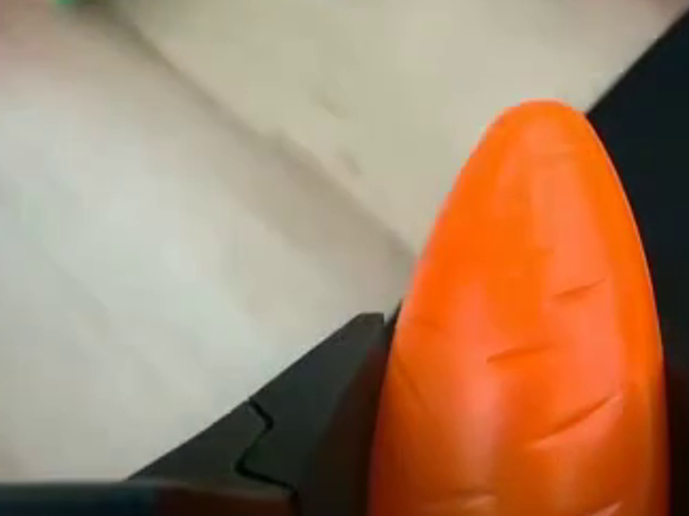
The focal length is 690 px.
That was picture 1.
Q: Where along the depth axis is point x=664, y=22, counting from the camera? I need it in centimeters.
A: ~20.4 cm
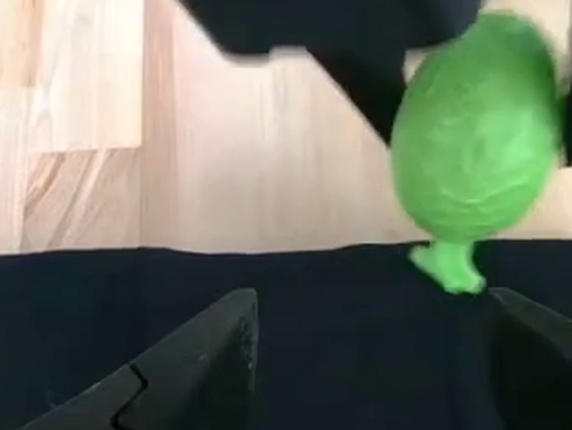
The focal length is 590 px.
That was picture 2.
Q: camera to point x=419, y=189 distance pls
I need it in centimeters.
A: ~16.6 cm
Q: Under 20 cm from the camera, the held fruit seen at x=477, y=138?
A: yep
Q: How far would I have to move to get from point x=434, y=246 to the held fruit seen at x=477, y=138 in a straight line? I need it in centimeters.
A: ~3.9 cm
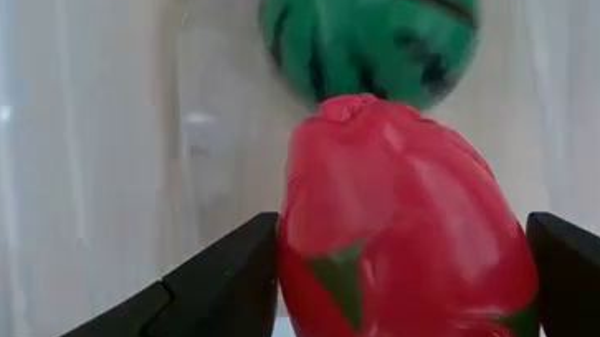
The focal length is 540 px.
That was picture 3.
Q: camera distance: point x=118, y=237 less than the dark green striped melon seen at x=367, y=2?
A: nope
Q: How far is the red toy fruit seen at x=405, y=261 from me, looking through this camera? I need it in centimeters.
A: ~8.5 cm
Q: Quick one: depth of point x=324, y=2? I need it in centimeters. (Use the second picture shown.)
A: ~8.5 cm
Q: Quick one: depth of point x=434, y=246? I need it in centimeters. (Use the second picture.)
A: ~18.0 cm
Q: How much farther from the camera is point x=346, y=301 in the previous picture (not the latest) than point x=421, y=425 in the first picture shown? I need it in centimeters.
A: 13.7 cm
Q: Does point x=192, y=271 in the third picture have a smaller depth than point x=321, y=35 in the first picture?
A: yep
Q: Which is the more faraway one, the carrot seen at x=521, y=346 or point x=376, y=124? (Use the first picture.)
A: point x=376, y=124
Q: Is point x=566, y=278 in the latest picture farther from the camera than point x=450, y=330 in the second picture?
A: nope
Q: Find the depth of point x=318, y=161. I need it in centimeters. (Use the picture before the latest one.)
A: ~25.1 cm
